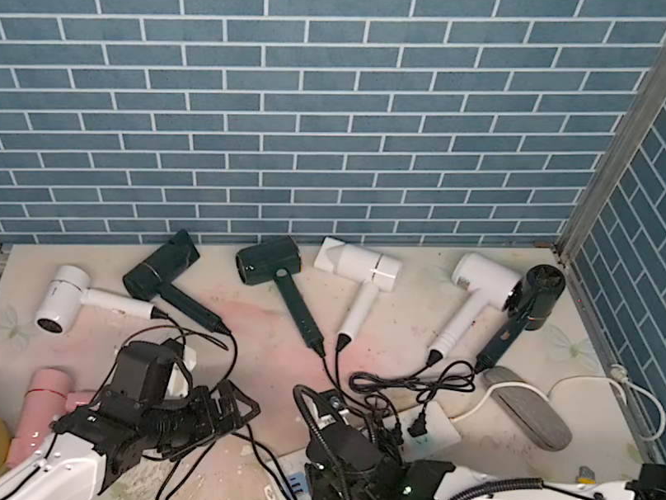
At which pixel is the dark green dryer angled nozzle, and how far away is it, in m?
(154, 277), 1.114 m
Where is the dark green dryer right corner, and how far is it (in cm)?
(529, 303), 106.8 cm
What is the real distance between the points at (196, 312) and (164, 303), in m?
0.070
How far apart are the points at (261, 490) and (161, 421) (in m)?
0.260
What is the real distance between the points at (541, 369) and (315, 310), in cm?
41.1
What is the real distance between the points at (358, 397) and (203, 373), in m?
0.262
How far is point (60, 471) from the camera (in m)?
0.559
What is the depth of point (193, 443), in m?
0.758
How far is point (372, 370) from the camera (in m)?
1.045
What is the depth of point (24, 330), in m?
1.100
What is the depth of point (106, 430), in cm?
62.5
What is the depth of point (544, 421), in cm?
96.1
